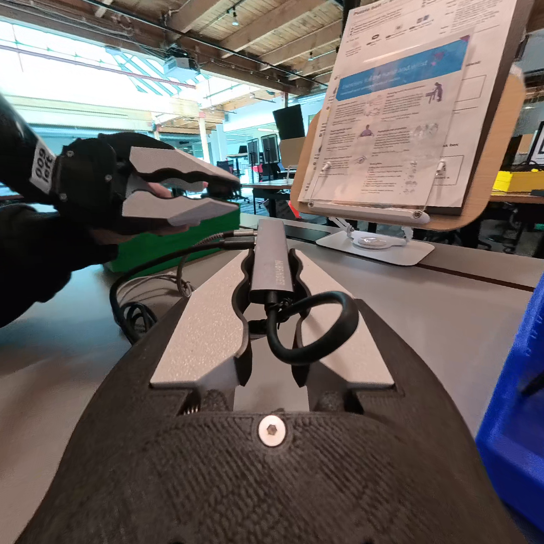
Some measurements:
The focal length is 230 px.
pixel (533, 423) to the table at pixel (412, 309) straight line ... 15 centimetres
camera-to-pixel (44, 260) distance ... 23 centimetres
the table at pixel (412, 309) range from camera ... 31 centimetres
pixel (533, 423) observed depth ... 17 centimetres
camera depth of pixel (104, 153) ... 21 centimetres
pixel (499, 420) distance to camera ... 11 centimetres
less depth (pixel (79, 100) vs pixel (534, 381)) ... pixel (534, 381)
